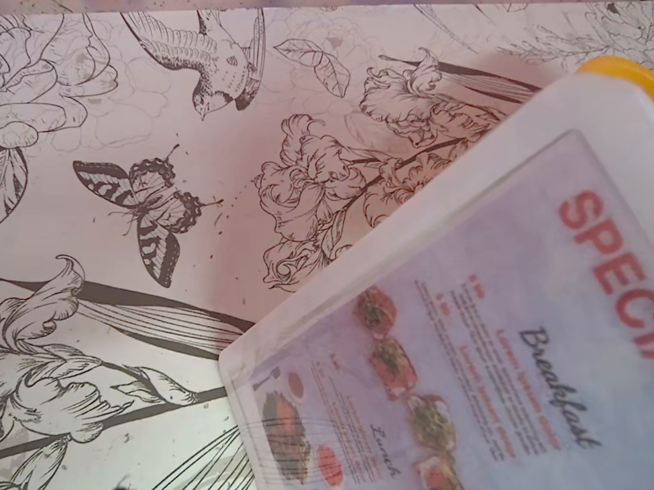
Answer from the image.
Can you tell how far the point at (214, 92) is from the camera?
0.329 meters
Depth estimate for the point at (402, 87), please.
0.389 meters
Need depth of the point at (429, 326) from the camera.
0.135 meters
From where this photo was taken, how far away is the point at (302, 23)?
0.382 meters
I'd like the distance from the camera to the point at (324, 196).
0.326 meters
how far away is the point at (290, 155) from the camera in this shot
0.330 meters
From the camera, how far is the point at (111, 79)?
0.306 meters
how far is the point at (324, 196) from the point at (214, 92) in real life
0.108 meters
